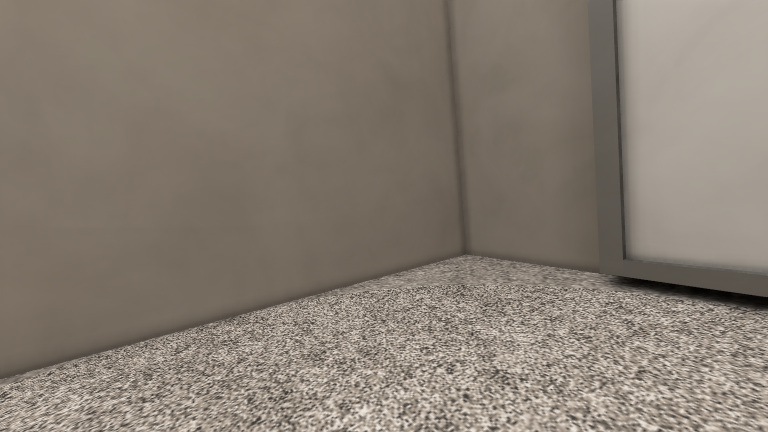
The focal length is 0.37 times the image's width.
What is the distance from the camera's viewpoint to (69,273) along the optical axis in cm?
61.4

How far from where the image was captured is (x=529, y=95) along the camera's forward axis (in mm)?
968

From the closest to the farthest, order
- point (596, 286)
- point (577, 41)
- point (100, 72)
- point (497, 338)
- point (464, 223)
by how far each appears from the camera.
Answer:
point (497, 338), point (100, 72), point (596, 286), point (577, 41), point (464, 223)

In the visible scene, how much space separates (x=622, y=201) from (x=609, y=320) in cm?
31.1

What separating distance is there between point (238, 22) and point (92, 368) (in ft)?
2.776

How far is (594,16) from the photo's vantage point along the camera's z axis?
28.17 inches

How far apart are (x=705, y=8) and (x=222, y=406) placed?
1101 millimetres

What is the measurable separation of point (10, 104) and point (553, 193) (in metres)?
1.305

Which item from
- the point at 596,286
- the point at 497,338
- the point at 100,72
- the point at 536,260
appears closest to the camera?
the point at 497,338

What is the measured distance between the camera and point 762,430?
1.016 feet

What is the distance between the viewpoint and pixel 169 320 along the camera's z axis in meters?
0.706

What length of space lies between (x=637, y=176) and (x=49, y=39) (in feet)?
4.233

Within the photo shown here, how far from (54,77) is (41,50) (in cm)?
5.2

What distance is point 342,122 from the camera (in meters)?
0.949

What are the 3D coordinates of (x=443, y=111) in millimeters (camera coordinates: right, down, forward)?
(237, -416, 1190)

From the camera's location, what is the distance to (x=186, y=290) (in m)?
0.724

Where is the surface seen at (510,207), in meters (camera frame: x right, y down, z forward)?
(0.453, -0.030, 1.070)

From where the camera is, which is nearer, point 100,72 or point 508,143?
point 100,72

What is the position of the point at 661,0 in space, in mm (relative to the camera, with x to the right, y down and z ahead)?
(586, -455, 631)

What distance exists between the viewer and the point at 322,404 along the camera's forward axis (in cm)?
41.2

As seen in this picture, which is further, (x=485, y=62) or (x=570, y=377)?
(x=485, y=62)

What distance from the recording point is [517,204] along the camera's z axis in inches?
41.18

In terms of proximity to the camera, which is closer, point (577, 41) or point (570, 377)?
point (570, 377)
